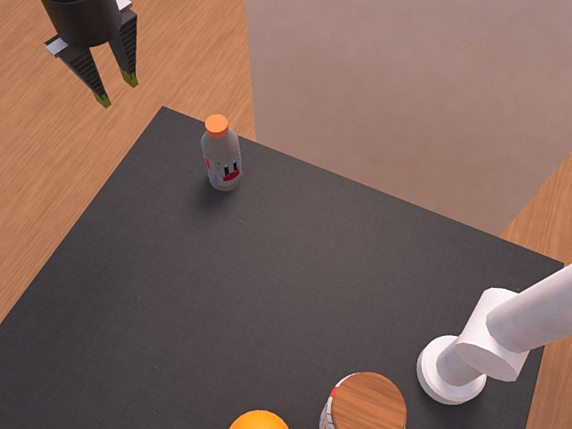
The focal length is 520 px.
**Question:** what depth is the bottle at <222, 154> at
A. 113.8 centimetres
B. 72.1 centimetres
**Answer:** B

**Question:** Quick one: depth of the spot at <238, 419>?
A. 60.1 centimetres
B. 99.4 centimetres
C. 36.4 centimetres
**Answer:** A

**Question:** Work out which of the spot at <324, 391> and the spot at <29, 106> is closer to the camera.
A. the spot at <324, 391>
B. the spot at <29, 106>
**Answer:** A

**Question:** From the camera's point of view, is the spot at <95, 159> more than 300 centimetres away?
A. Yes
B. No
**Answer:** B

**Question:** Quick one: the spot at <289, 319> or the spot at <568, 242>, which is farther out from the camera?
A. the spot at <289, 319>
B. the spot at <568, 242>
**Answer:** B

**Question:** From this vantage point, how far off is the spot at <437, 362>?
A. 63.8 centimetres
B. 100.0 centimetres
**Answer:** A

